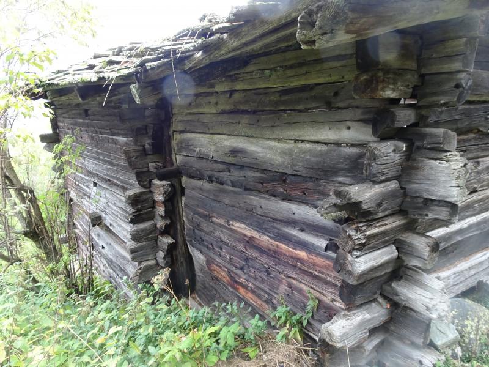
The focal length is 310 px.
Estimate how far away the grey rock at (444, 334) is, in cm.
204.1
